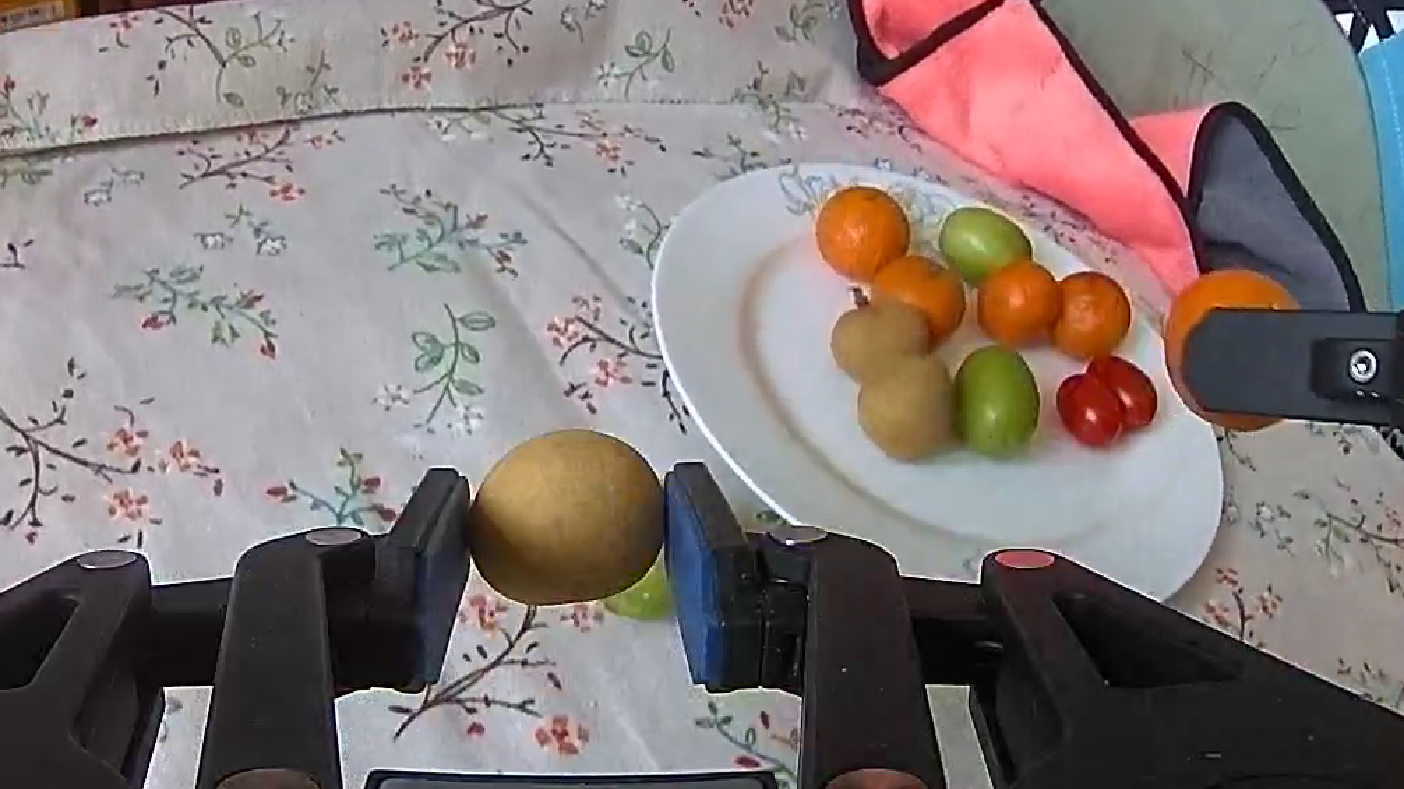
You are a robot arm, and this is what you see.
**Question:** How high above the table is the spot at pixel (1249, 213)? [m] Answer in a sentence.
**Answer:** It's 0.030 m up.

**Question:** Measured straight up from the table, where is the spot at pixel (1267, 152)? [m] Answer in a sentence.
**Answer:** It's 0.053 m up.

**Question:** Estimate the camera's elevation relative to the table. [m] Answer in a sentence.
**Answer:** The camera is at 0.218 m.

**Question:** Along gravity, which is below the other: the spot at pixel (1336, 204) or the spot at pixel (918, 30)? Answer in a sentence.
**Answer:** The spot at pixel (918, 30) is lower.

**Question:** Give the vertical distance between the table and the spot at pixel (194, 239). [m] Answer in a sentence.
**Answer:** It's 0.000 m up.

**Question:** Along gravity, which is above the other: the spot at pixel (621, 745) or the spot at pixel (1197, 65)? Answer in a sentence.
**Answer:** The spot at pixel (1197, 65) is higher.

